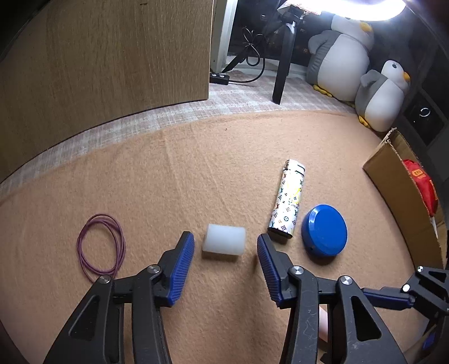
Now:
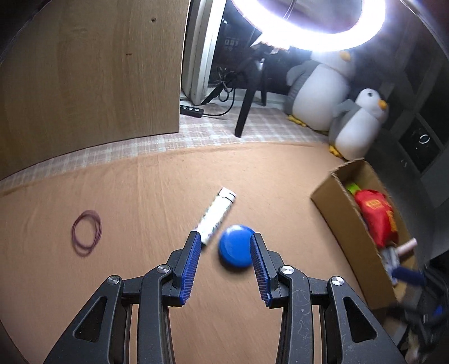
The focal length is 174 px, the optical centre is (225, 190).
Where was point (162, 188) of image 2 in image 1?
[208, 166]
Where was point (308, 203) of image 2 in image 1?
[363, 175]
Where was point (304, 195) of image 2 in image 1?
[358, 166]
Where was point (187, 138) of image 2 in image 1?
[221, 105]
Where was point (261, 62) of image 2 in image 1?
[292, 26]
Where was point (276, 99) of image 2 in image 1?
[296, 69]
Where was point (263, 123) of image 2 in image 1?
[293, 91]
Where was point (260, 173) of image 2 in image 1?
[315, 143]
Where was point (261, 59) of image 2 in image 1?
[292, 23]
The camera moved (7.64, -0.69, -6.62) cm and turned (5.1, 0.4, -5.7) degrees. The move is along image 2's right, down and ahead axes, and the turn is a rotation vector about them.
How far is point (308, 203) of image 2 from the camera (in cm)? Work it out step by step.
Same point in image 1: (363, 175)
Lens distortion: too large to triangulate
Depth ≈ 28.4 cm
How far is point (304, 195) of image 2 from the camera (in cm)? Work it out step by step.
Same point in image 1: (358, 166)
Lens distortion: too large to triangulate
Depth ≈ 29.4 cm
